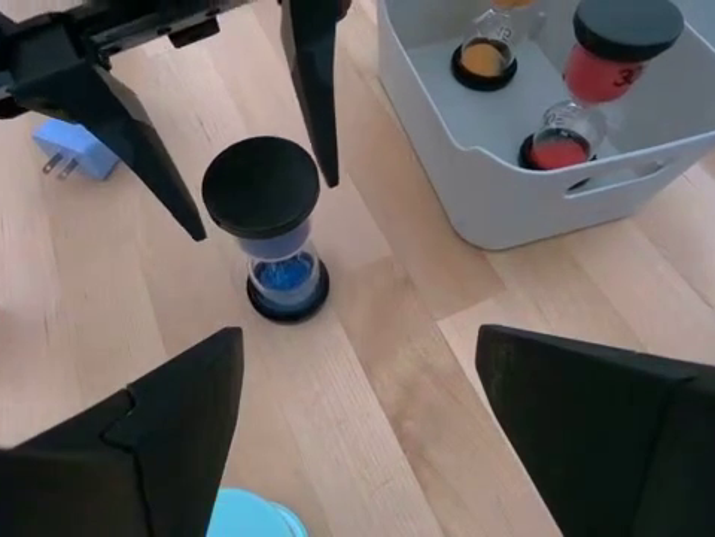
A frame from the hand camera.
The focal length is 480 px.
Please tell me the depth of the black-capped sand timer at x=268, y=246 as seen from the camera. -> Close to 19.0 centimetres.
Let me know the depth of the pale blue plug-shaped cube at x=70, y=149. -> 28.6 centimetres.
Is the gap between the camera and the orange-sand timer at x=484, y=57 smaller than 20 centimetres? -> no
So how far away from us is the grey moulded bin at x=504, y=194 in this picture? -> I'd say 23.9 centimetres.
